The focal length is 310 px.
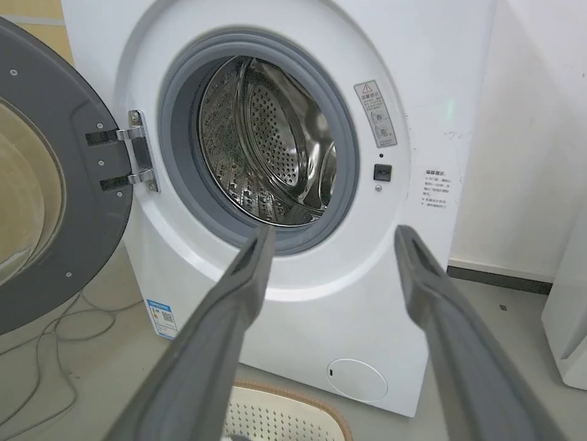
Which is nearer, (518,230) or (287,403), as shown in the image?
(287,403)

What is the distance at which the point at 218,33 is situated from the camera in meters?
0.412

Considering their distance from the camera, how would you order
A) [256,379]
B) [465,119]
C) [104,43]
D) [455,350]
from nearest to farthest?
[455,350] → [465,119] → [104,43] → [256,379]

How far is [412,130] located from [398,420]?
53.9 centimetres

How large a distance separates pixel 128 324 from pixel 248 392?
1.692 ft

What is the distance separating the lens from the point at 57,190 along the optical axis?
1.556ft

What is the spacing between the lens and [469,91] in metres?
0.288

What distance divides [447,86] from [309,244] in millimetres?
288

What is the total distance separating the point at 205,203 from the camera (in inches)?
22.17

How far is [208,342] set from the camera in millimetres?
72

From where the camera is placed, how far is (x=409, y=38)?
0.967ft

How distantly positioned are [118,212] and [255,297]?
1.743 ft

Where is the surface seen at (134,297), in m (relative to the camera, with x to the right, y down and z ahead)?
(-0.467, 0.228, 0.959)

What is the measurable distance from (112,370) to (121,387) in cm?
6.1

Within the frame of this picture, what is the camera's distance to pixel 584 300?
51.5cm

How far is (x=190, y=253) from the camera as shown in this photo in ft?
1.969

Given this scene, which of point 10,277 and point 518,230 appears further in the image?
point 518,230

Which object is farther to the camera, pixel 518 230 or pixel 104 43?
pixel 518 230

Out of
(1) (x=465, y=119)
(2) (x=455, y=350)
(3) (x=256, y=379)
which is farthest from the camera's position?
(3) (x=256, y=379)

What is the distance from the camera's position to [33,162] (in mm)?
437

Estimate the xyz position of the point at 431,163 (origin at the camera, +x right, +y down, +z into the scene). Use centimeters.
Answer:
(15.9, -6.6, 33.3)

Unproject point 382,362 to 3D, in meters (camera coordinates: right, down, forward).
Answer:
(0.151, 0.239, 0.500)

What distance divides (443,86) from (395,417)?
1.910 feet
